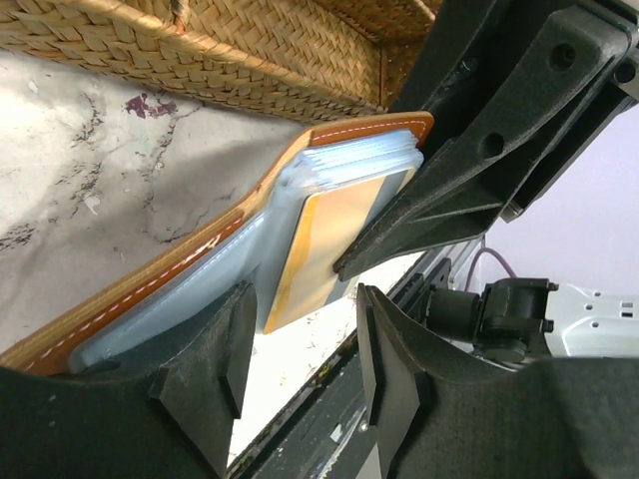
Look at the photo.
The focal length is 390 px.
Q: How far apart are the spot at pixel (320, 448) and the spot at pixel (276, 19) in real space, point to point?
a. 32.4 cm
b. 56.4 cm
A: a
Q: For this image, determine the depth of the spot at pixel (512, 79).
a. 22.7 cm
b. 12.8 cm
A: b
Q: At what distance from the camera does the spot at pixel (290, 387) appear?
a. 28.3 cm
b. 43.8 cm
A: a
Q: Depth estimate for the spot at pixel (230, 368), please.
a. 11.2 cm
b. 6.4 cm
A: a
Q: The spot at pixel (276, 19) — depth?
a. 14.0 cm
b. 23.3 cm
c. 5.0 cm
d. 8.4 cm
A: b
Q: Find the distance between the spot at pixel (619, 58) and the camera.
a. 11.5 cm
b. 6.3 cm
c. 21.0 cm
A: a
Q: How far from the camera would you say the spot at pixel (320, 448) is?
a. 67.9 cm
b. 32.9 cm
c. 288.8 cm
d. 140.0 cm
A: b
Q: I'd like to know the distance between the spot at pixel (512, 79) and the spot at pixel (290, 387).
a. 11.5 cm
b. 23.8 cm
c. 5.6 cm
A: b
